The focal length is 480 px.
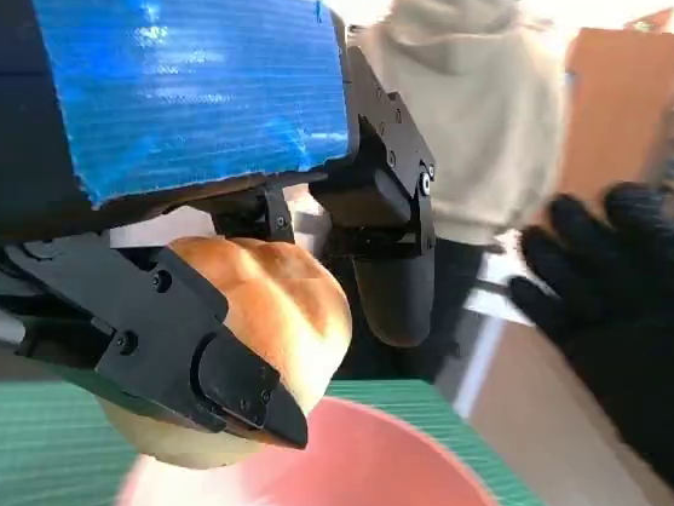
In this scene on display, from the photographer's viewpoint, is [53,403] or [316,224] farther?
[316,224]

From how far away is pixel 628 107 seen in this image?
9.607ft

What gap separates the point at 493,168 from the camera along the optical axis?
32.08 inches

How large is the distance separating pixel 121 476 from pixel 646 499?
2.061 m

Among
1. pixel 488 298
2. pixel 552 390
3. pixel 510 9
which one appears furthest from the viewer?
pixel 552 390

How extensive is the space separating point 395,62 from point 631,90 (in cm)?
286.1

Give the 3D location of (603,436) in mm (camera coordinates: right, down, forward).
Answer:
(1187, 818, 2080)

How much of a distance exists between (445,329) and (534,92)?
0.454m

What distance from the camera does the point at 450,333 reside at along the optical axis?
0.926 metres

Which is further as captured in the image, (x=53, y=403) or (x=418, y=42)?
(x=418, y=42)

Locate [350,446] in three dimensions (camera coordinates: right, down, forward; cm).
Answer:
(0.9, 13.2, 32.7)

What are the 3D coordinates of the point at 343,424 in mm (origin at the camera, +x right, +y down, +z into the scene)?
(4, 118, 328)

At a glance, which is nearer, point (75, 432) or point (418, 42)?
point (75, 432)

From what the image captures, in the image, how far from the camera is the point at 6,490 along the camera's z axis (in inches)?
12.19

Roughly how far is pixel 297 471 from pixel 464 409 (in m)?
1.150

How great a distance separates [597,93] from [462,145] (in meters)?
2.694

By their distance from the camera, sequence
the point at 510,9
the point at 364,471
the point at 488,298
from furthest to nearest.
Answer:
the point at 488,298
the point at 510,9
the point at 364,471

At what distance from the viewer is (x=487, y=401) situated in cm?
213.8

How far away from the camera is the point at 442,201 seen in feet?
2.731

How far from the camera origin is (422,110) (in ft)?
2.573

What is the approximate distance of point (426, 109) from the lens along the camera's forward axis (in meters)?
0.782

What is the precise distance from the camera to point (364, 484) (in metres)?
0.320

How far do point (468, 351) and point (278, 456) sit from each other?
1.086 metres
